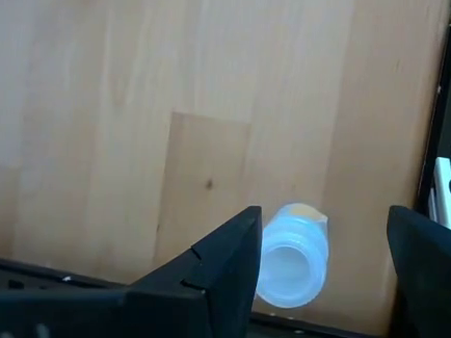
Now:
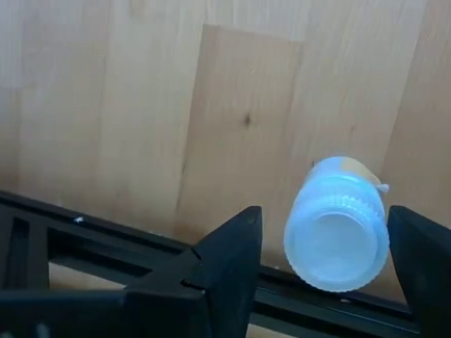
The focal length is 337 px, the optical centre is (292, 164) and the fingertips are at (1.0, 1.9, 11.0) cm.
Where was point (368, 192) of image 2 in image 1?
[313, 231]
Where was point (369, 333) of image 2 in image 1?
out of view
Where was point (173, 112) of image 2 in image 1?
[148, 182]
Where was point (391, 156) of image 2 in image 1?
[326, 206]
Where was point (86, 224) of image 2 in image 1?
[74, 282]
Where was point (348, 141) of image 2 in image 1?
[291, 197]
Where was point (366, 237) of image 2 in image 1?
[309, 267]
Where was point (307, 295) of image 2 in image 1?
[269, 330]
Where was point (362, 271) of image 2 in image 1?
[304, 292]
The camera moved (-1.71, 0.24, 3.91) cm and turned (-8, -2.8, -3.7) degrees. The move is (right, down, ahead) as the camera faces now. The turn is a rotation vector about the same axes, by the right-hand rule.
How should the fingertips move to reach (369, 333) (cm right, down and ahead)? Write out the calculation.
Match in image 1: out of view, so can't triangulate
Depth: about 14.7 cm
Right of the camera = (x - centre x) * depth / focal length = (369 - 292) * 14.7 / 337 = 3.4 cm
Down from the camera = (y - centre y) * depth / focal length = (333 - 164) * 14.7 / 337 = 7.4 cm
Offset = (right, down, depth) - fingertips = (3.4, 7.4, 14.7) - (1.0, 1.9, 11.0) = (2.4, 5.5, 3.7) cm
Between the fingers? no
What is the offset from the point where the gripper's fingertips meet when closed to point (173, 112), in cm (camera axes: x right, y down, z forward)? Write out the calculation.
Match in image 1: (148, 182)
Lens distortion: small
With the camera's turn undone = (148, 182) rotated by (8, 2.8, 3.7) degrees = (167, 126)
Parallax in y = 126 - 112 = 14 px
Pixels from centre = 126 - 164 = -38 px
Depth = (focal length * move down - pixels from centre * move ahead) / parallax = (337 * 0.24 - (-38) * 3.91) / 14 = (80.88 - (-148.58)) / 14 = 229.46 / 14 = 16.4 cm
Right of the camera = (x - centre x) * depth / focal length = (173 - 292) * 16.4 / 337 = -5.8 cm
Down from the camera = (y - centre y) * depth / focal length = (112 - 164) * 16.4 / 337 = -2.5 cm
Offset = (right, down, depth) - fingertips = (-5.8, -2.5, 16.4) - (1.0, 1.9, 11.0) = (-6.8, -4.4, 5.4) cm
Between the fingers? no
